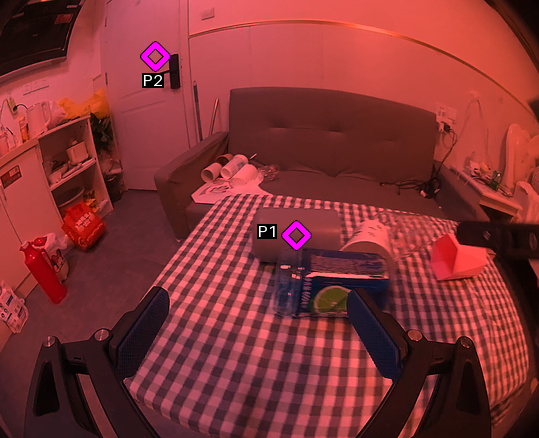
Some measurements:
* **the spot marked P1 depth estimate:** 0.24 meters
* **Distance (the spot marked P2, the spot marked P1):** 1.59 meters
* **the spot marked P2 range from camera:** 1.02 meters
